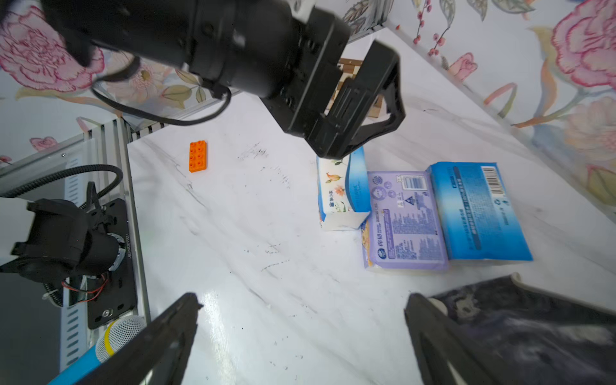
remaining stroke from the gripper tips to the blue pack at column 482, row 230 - 0.16 meters
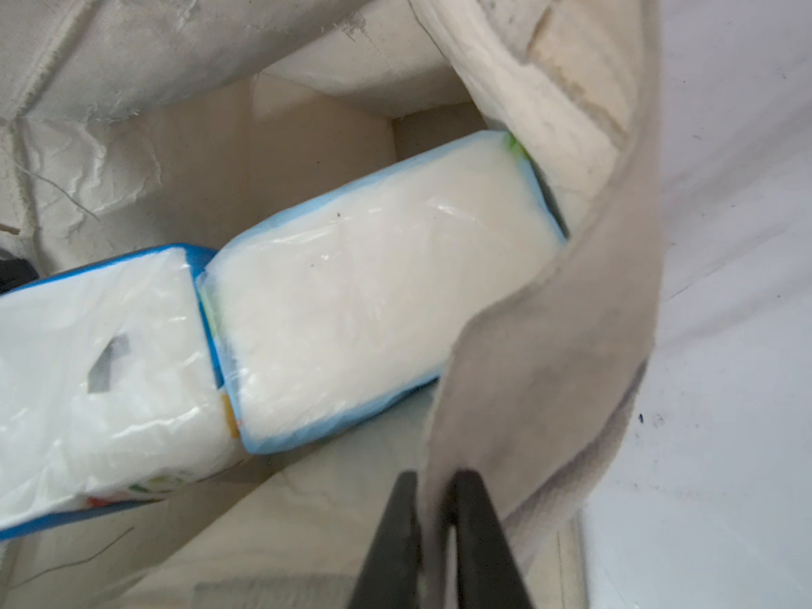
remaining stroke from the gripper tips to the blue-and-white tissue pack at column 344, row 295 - 0.04 meters
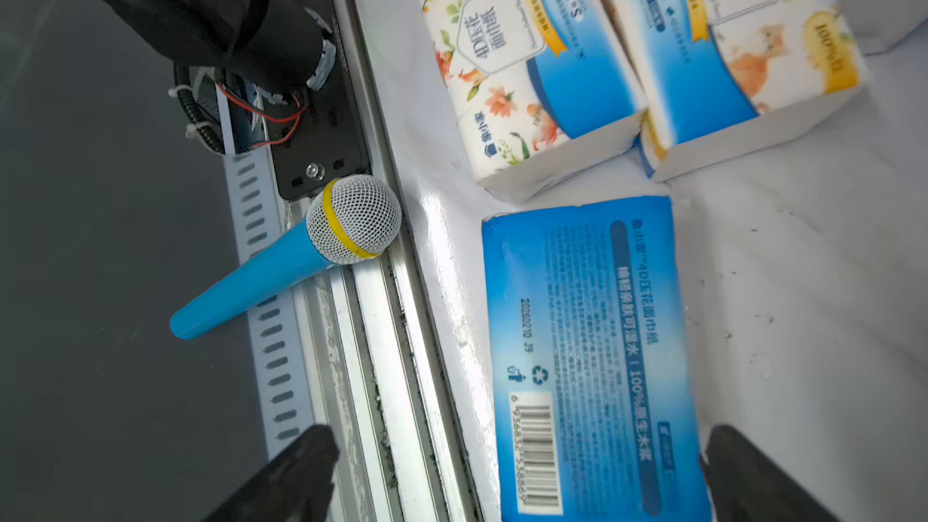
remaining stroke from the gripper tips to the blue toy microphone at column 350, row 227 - 0.15 meters
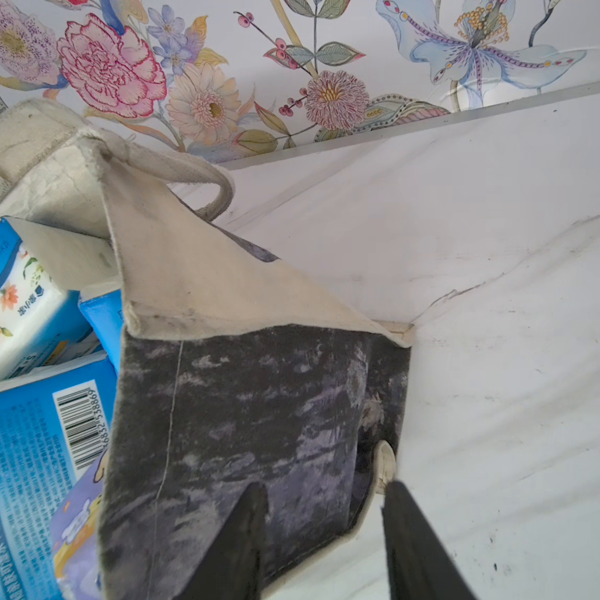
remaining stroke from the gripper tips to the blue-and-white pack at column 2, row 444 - 0.08 meters
